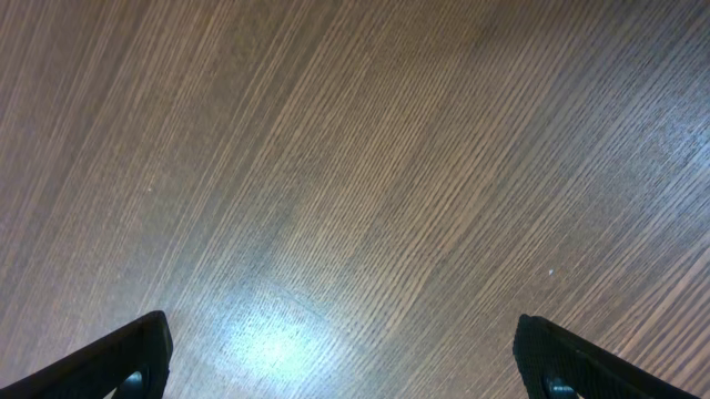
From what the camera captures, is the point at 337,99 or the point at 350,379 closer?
the point at 337,99

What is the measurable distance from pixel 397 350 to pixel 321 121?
163 mm

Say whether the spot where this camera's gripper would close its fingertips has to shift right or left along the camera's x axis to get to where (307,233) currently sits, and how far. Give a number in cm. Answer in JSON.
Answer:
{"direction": "left", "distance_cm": 3.0}

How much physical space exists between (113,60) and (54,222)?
139mm

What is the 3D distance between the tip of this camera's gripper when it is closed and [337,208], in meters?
0.148

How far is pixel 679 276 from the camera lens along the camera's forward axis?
0.680 ft

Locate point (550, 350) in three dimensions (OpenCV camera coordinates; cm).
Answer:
(4.5, 3.4, 8.0)

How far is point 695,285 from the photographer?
0.207 metres

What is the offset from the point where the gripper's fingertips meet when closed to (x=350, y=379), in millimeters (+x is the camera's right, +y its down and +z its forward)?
(-1, 94, 160)

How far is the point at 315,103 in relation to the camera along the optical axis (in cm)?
23.4

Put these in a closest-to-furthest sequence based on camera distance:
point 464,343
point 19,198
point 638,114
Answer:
point 638,114 < point 464,343 < point 19,198

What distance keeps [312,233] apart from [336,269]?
0.098ft

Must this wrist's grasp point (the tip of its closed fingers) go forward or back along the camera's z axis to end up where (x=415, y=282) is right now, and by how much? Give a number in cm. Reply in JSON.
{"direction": "forward", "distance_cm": 14.2}

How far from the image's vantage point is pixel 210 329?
27.1cm

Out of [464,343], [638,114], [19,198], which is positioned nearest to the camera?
[638,114]

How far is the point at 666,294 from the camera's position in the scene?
0.689 ft

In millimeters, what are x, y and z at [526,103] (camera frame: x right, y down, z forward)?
(103, -56, 211)

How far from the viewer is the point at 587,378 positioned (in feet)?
0.225

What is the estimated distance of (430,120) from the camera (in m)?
0.222

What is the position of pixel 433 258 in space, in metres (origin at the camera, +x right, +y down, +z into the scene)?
(0.053, 0.039, 0.232)

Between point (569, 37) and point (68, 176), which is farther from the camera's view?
point (68, 176)

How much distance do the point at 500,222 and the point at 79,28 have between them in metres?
0.323

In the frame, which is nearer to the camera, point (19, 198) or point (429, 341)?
point (429, 341)

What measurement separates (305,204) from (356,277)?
0.060m

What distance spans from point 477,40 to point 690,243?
0.554ft

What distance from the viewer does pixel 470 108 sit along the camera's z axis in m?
0.217

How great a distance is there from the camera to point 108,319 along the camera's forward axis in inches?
11.35
